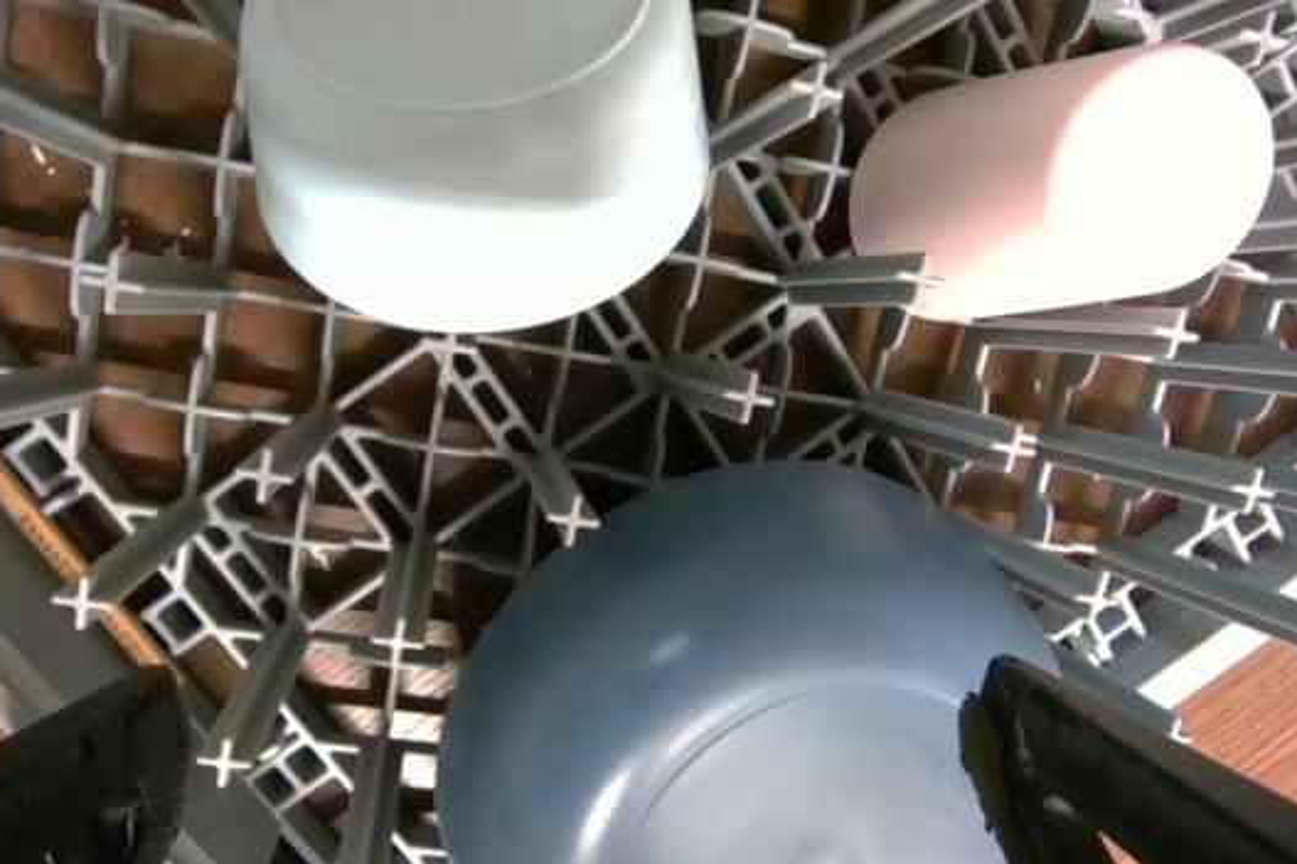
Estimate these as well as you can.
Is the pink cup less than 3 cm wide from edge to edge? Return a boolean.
false
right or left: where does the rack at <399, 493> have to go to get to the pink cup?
right
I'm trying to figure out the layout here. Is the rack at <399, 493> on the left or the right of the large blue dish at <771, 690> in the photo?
left
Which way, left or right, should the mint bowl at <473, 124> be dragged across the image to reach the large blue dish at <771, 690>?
right
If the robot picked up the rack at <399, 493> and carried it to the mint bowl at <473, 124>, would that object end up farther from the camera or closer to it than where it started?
closer
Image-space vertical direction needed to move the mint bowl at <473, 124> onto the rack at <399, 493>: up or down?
down
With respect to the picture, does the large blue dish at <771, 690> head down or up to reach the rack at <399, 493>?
up
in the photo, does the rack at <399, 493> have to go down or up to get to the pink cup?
up
